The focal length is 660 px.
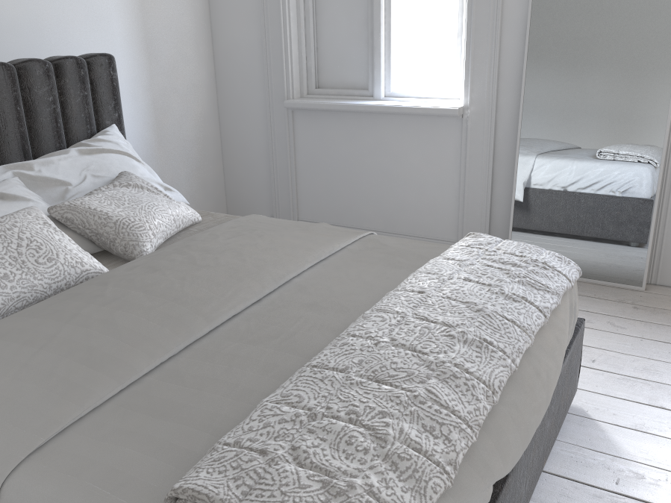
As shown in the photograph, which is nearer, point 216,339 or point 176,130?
point 216,339

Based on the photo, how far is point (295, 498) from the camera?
1003 millimetres

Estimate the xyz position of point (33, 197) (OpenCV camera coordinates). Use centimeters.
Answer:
(-105, -19, 229)

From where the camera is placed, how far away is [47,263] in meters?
1.91

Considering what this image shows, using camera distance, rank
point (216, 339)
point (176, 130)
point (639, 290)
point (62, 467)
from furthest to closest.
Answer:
point (176, 130) → point (639, 290) → point (216, 339) → point (62, 467)

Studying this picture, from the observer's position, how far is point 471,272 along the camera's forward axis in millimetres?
1854

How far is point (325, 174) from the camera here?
405cm

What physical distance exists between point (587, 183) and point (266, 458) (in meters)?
2.58

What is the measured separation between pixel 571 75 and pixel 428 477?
8.35ft

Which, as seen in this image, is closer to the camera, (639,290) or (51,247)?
(51,247)

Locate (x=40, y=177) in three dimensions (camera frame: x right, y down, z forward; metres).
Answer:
(-1.12, -0.28, 2.49)

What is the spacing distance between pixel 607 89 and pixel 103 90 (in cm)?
226

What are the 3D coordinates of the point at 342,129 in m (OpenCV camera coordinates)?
(0.04, -0.72, 3.89)

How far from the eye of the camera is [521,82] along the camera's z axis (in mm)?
3310

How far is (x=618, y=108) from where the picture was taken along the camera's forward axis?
3.06 metres

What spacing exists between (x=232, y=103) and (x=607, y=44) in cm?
224

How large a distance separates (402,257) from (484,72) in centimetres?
162

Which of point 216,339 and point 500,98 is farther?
point 500,98

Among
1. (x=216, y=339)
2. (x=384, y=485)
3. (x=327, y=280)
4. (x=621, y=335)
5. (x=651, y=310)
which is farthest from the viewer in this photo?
(x=651, y=310)

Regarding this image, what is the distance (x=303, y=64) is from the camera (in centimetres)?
397

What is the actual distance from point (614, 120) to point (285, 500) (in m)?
2.68

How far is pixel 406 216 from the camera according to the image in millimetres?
3858

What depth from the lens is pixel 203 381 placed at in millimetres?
1428
